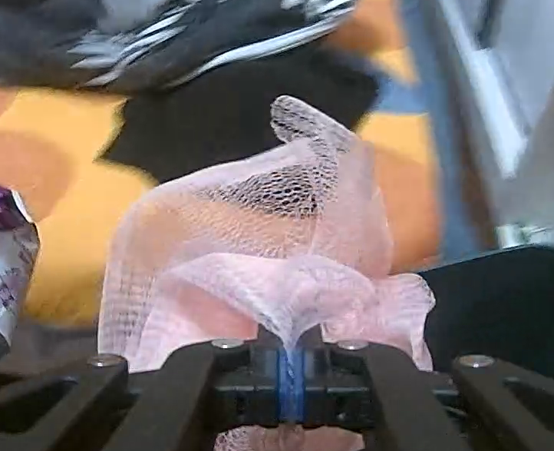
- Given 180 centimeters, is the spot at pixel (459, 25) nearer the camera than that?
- yes
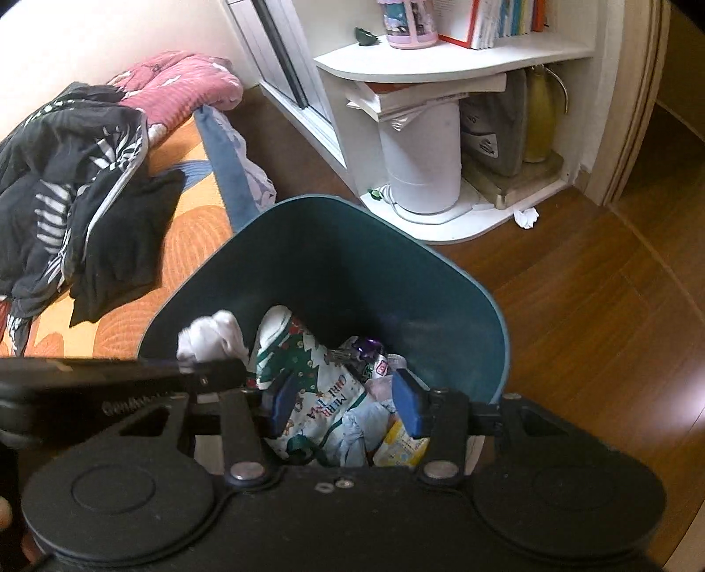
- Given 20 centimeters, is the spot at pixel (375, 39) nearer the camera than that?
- no
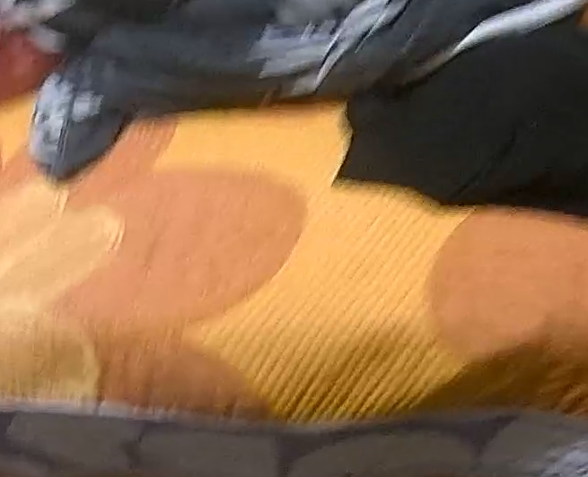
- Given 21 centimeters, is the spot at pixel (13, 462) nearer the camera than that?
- no
